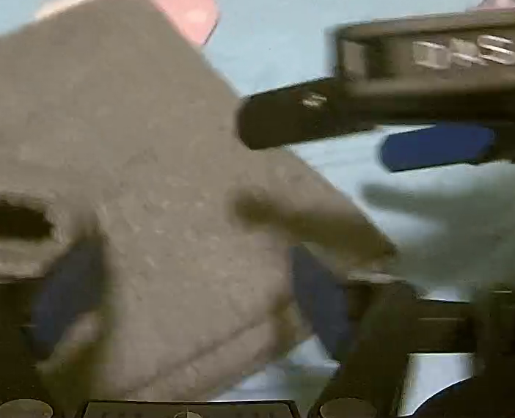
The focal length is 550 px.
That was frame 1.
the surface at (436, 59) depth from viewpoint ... 127 mm.
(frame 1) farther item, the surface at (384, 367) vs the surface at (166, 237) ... The surface at (166, 237).
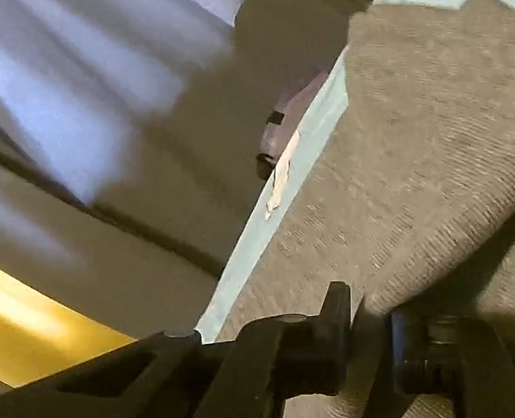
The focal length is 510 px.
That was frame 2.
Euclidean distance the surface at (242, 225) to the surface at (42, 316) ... 479 mm.
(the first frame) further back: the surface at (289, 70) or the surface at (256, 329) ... The surface at (289, 70).
